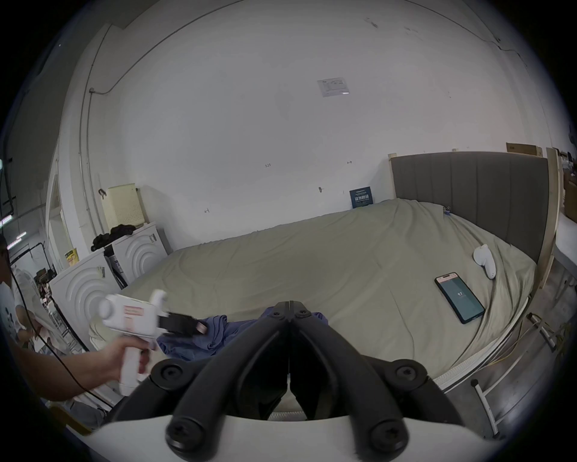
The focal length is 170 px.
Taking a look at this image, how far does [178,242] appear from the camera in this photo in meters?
1.539

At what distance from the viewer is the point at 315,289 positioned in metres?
0.484

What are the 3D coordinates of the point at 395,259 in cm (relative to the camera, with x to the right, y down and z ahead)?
(34.3, 9.2, 47.8)

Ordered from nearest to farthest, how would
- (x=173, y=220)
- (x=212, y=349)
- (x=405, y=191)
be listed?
(x=212, y=349), (x=405, y=191), (x=173, y=220)

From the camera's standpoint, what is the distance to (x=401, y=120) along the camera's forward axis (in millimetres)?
1018

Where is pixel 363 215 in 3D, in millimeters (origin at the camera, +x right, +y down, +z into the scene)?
(440, -91, 944)

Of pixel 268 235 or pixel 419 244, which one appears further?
pixel 268 235

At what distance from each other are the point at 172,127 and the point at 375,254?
186.2 centimetres

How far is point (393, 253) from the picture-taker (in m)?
0.512

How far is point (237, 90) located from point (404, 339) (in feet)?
5.648

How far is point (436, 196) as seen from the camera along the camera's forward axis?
642mm

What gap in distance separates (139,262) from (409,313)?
174.0cm

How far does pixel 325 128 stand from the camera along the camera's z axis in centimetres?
112.5

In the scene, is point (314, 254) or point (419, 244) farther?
point (314, 254)

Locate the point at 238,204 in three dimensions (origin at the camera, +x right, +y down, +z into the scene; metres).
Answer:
(-0.415, -0.225, 1.360)

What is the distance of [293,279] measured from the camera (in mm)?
560

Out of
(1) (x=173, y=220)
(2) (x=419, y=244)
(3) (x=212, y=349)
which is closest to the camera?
(3) (x=212, y=349)

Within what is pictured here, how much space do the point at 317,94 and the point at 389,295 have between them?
1392 millimetres

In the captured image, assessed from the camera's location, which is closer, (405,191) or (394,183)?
(405,191)

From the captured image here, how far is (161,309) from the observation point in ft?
0.844

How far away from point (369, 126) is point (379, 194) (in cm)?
55.7

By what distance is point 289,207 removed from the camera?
133.6cm

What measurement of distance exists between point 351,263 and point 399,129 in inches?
50.42
